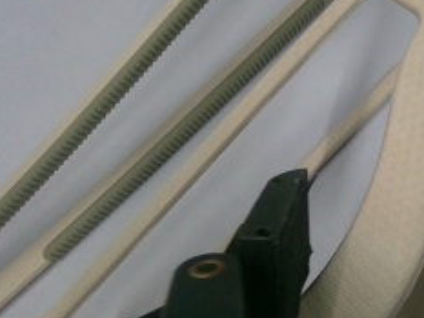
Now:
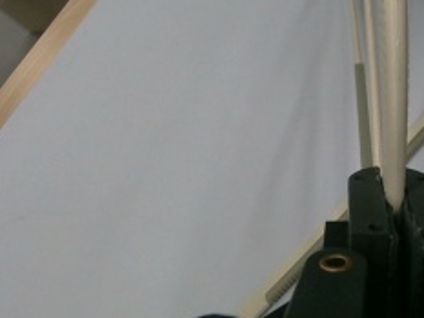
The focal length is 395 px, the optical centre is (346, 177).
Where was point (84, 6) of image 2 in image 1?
out of view
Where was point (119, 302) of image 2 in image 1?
out of view
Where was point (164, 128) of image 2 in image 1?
out of view
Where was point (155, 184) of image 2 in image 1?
out of view
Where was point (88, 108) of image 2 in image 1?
out of view
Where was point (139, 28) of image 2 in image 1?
out of view
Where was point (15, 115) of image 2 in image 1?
out of view
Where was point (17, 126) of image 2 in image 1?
out of view
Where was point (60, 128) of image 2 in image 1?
out of view
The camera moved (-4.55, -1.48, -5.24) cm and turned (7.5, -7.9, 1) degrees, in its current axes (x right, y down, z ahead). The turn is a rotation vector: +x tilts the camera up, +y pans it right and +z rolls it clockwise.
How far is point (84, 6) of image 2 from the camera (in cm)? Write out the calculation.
Same point in image 1: out of view, so can't triangulate
Estimated depth ≈ 45.8 cm
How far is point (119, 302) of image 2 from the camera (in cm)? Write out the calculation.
Same point in image 1: out of view, so can't triangulate
Estimated depth ≈ 23.6 cm
